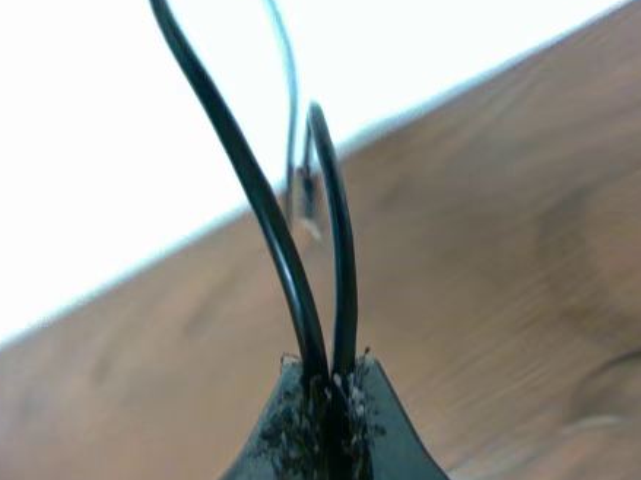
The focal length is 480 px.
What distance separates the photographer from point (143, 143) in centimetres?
38.6

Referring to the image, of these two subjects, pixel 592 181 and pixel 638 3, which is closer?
pixel 592 181

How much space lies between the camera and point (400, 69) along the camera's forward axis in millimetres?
421

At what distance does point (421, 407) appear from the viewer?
1.183ft

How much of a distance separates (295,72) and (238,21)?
6.7cm

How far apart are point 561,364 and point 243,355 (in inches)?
10.16

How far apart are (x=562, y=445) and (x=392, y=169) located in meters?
0.264

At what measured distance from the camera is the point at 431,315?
38.5 cm

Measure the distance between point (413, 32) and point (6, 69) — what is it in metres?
0.299

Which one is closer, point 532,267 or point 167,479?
point 532,267

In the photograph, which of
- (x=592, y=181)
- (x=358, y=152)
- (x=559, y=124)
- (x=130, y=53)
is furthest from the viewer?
(x=358, y=152)

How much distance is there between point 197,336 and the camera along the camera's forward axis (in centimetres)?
44.5

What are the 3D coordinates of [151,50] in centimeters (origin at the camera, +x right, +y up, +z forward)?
(-11.6, 13.0, 32.5)

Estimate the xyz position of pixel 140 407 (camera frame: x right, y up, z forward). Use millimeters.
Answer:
(-164, -154, 434)

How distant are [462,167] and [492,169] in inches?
1.05

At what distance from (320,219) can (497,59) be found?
232mm

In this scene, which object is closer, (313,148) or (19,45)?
(19,45)

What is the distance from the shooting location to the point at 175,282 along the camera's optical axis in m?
0.477

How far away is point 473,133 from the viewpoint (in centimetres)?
43.8

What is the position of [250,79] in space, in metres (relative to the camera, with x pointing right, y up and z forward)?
(-0.055, 0.127, 0.374)

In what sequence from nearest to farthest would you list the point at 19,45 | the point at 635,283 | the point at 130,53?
the point at 19,45
the point at 130,53
the point at 635,283

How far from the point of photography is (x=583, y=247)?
36.9cm

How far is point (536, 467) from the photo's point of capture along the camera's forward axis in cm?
32.3
